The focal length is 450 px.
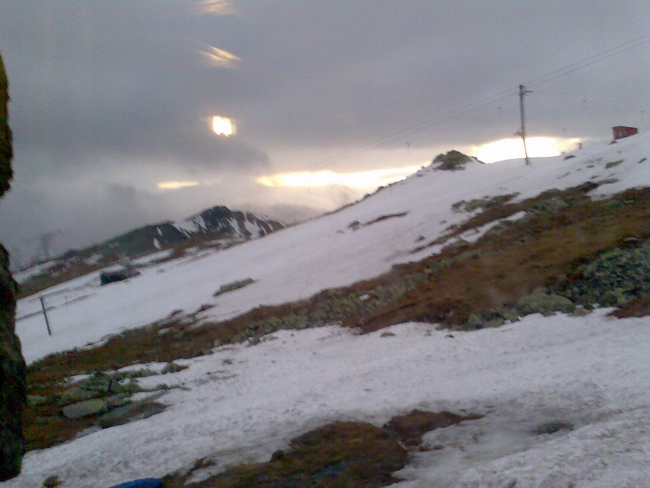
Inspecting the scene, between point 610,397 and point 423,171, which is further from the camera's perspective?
point 423,171

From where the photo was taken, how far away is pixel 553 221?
28547mm

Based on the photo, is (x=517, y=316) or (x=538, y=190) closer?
(x=517, y=316)

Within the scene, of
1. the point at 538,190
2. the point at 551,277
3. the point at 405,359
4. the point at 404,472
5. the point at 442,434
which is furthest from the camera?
the point at 538,190

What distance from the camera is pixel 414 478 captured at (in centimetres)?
708

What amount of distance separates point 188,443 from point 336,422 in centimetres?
344

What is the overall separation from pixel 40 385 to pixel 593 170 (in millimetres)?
41577

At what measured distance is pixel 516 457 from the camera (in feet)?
21.3

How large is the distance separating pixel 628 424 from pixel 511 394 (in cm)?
348

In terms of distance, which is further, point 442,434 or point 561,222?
point 561,222

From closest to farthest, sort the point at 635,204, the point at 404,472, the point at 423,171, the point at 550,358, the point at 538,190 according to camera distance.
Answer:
the point at 404,472, the point at 550,358, the point at 635,204, the point at 538,190, the point at 423,171

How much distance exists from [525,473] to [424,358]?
29.6ft

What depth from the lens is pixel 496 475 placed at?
6.09 meters

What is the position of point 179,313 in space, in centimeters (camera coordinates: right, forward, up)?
(-1327, 4131, -633)

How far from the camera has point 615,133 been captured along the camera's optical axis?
55500mm

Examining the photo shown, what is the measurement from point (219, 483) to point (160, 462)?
2235 mm

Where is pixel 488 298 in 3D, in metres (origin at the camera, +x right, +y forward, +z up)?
(7.10, 19.69, -2.36)

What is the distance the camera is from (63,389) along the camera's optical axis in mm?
19953

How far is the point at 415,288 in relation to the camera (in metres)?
25.8

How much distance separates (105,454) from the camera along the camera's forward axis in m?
10.5

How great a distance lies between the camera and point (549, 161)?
52.2 meters

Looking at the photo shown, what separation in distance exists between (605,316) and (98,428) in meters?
16.0

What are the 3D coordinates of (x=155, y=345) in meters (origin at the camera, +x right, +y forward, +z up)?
(-12.16, 32.59, -7.32)
